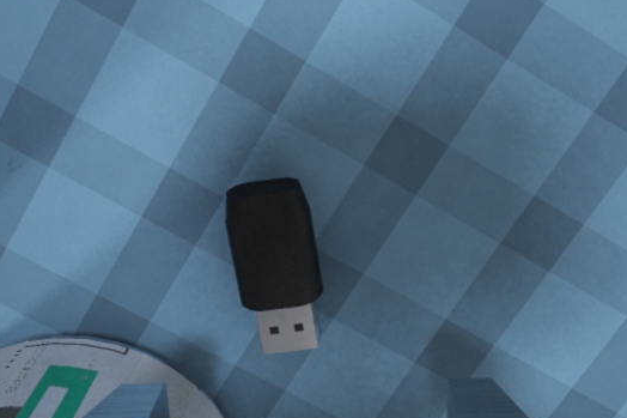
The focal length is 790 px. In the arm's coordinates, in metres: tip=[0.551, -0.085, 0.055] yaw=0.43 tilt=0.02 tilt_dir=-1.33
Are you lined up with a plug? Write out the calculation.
Plug: pixel (275, 261)
Spot straight below the gripper: (319, 295)
Error right in the image: about -0.008 m
Error up in the image: about 0.008 m
Image right, in the arm's axes = (cos(yaw), sin(yaw)) = (cos(0.43), sin(0.43)) = (0.909, 0.417)
Image up, in the arm's axes = (-sin(yaw), cos(yaw)) = (-0.417, 0.909)
Move = error right * image right + error up * image up = -0.008 * (0.909, 0.417) + 0.008 * (-0.417, 0.909) = (-0.011, 0.004) m
Target = tip + move = (0.551, -0.085) + (-0.011, 0.004) = (0.540, -0.081) m
Distance to move = sqrt((-0.011)^2 + 0.004^2) = 0.012 m
Lined up (within 0.02 m)? 0.012 < 0.02, so yes
